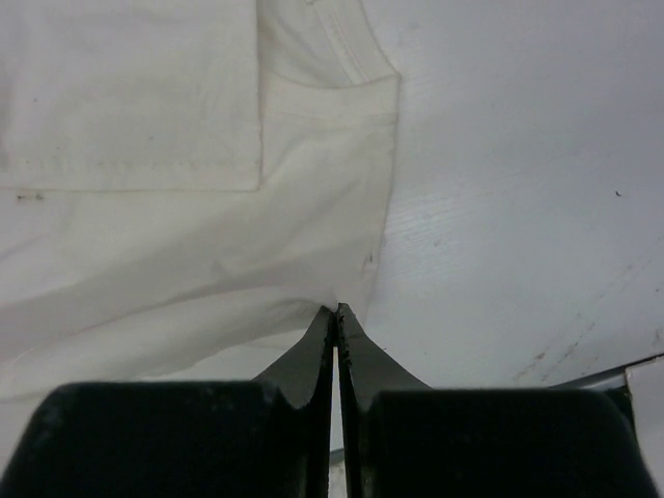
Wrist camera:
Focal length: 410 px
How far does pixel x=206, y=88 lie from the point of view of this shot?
Seen from the camera, pixel x=206, y=88 lies at a depth of 262 millimetres.

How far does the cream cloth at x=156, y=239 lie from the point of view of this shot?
Seen from the camera, the cream cloth at x=156, y=239 lies at a depth of 281 millimetres.

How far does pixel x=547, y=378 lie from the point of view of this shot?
Seen from the camera, pixel x=547, y=378 lies at a depth of 338 millimetres.

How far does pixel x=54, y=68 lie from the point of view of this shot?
Seen from the camera, pixel x=54, y=68 lies at a depth of 250 millimetres.

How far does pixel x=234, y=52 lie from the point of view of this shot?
Seen from the camera, pixel x=234, y=52 lies at a depth of 258 millimetres.

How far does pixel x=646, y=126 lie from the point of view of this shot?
Seen from the camera, pixel x=646, y=126 lies at a depth of 297 millimetres.

